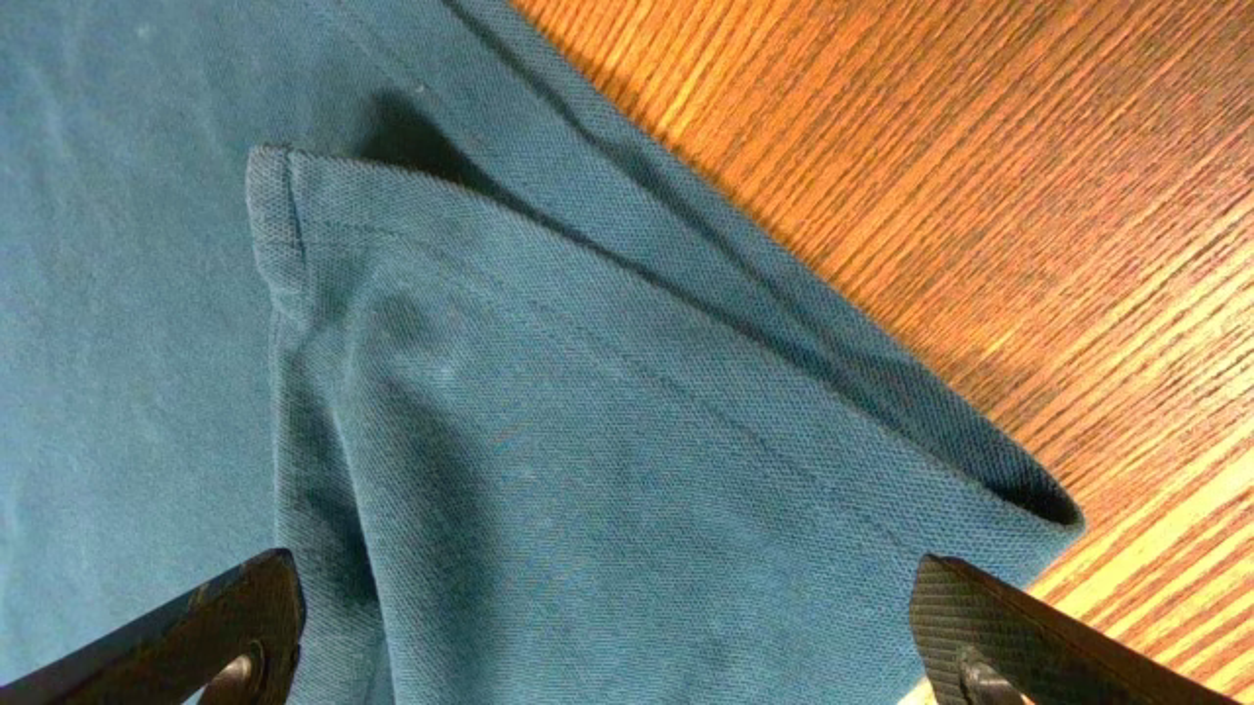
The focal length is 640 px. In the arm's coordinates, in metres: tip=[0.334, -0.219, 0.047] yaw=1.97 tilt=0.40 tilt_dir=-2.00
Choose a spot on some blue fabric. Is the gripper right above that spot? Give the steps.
Blue fabric: at (608, 469)
Where the gripper would land: (689, 468)
Offset right in the image ~ -0.019 m
Offset up in the image ~ -0.002 m
Image right, in the arm's axes = (cos(yaw), sin(yaw)) = (cos(1.97), sin(1.97)) = (-0.389, 0.921)
Image up, in the arm's axes = (-sin(yaw), cos(yaw)) = (-0.921, -0.389)
Move = offset right * image right + offset up * image up = -0.019 * (-0.389, 0.921) + (-0.002) * (-0.921, -0.389) = (0.009, -0.017) m
Goal = tip + move = (0.334, -0.219) + (0.009, -0.017) = (0.343, -0.236) m
Distance to move = sqrt(0.009**2 + (-0.017)**2) = 0.019 m
Lined up (within 0.02 m)? 0.019 < 0.02, so yes
